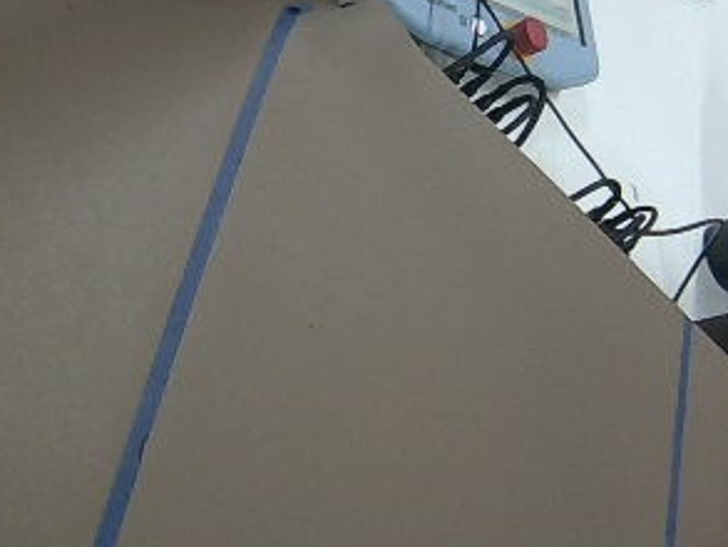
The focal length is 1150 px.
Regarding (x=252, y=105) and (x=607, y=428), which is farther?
(x=607, y=428)

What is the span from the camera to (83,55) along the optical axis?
498 mm

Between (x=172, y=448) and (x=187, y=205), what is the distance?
11.3 cm

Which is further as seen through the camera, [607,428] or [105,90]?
[607,428]

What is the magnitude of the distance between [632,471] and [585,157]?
34.9cm

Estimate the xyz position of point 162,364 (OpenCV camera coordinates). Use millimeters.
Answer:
(-86, 39, 490)

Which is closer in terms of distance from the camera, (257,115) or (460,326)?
(257,115)

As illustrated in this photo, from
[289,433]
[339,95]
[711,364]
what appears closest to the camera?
[289,433]

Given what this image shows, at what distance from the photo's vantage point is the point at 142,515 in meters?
0.463

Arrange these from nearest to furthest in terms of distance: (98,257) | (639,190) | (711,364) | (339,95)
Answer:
1. (98,257)
2. (339,95)
3. (711,364)
4. (639,190)

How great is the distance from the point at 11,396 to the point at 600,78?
77.2 cm

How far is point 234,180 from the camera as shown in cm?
55.1

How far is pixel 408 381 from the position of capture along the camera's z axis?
610 millimetres

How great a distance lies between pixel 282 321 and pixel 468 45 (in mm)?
389

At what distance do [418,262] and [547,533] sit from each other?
0.170 meters

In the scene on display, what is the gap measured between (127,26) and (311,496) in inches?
9.20

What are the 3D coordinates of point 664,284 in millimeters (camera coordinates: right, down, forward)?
(265, 10, 1078)

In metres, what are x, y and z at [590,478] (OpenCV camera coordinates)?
(0.132, 0.122, 0.712)

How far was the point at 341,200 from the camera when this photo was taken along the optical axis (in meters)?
0.606

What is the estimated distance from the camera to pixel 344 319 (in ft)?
1.917

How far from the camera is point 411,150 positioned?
66.4cm

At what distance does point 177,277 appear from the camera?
508 millimetres

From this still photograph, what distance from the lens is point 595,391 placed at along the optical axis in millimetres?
742
